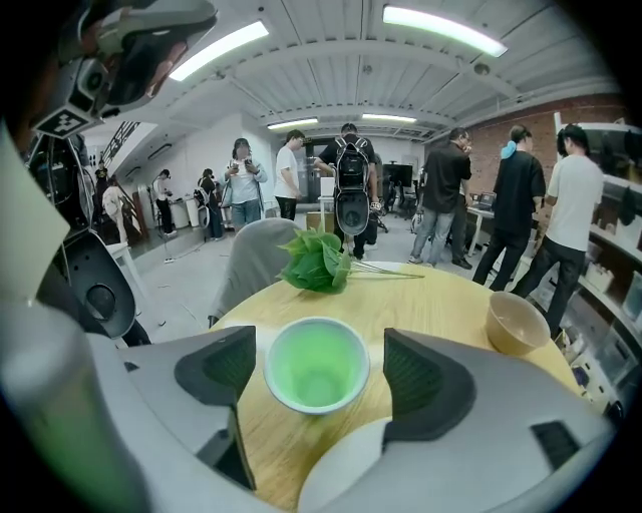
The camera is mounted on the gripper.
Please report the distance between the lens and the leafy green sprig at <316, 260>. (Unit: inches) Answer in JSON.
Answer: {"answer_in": 10.7}
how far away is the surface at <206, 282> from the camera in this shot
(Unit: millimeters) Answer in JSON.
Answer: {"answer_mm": 1746}
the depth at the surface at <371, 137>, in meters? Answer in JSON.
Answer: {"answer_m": 4.028}
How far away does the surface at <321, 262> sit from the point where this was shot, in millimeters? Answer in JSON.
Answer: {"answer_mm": 272}
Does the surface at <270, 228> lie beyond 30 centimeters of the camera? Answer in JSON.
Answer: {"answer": true}
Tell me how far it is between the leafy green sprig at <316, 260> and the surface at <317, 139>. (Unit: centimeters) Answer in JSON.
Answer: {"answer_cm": 596.3}
